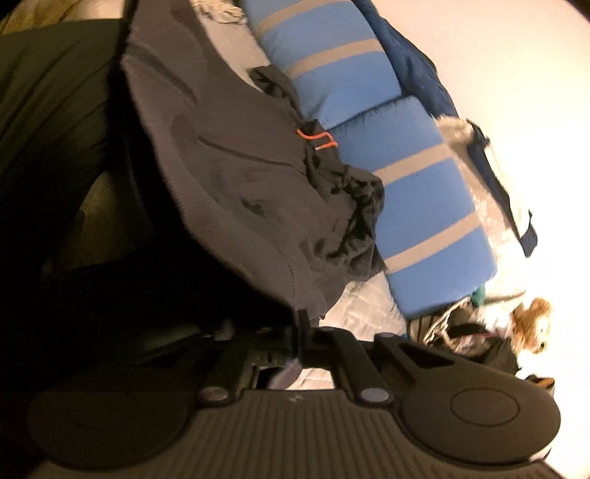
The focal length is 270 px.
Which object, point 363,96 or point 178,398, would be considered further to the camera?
point 363,96

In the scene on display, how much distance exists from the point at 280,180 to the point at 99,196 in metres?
0.296

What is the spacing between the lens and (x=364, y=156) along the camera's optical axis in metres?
0.693

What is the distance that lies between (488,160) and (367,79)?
0.426 metres

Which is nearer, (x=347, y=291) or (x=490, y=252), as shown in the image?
(x=347, y=291)

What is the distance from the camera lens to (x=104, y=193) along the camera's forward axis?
264 millimetres

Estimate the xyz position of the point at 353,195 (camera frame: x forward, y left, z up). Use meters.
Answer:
(0.622, -0.142, 0.126)

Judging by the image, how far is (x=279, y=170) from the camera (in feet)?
1.566

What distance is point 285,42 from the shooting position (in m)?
0.626

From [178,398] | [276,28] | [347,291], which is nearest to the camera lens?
[178,398]

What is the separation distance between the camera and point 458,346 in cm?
61.3

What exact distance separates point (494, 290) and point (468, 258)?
0.654 feet

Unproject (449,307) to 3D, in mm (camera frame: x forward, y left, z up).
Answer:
(672, -441, -162)

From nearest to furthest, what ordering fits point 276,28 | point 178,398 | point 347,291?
point 178,398 → point 347,291 → point 276,28

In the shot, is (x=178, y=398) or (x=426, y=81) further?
(x=426, y=81)

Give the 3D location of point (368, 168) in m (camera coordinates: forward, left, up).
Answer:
(0.690, -0.202, 0.215)

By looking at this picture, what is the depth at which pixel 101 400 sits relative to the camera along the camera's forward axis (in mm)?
45

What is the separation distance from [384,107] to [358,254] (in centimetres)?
43.4

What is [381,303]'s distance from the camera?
628 mm

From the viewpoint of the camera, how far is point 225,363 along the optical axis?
0.227 feet

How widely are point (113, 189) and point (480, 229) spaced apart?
825 millimetres

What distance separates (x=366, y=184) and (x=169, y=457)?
2.111 ft

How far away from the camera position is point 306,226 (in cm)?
47.5
